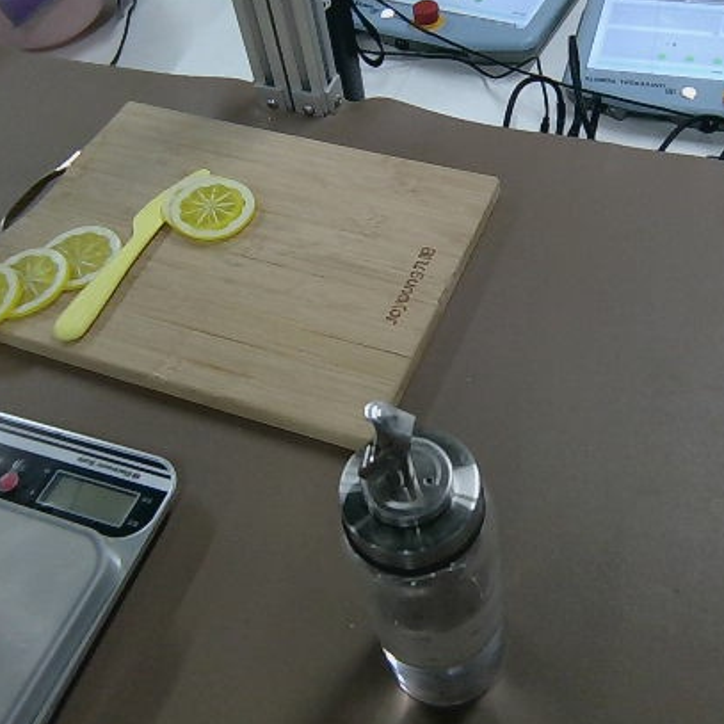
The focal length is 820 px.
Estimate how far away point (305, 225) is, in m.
0.586
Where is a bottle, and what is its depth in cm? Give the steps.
Position in the image: (417, 518)
Edge pixels: (358, 571), (496, 528)
Span in pixels = sqrt((496 - 358)^2 + (571 - 528)^2) = 145 px
True span ≈ 5.4 cm
Depth = focal length * true span / span in pixels = 820 * 5.4 / 145 = 30.5 cm
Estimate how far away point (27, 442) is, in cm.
47.8
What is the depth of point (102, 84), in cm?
72.9
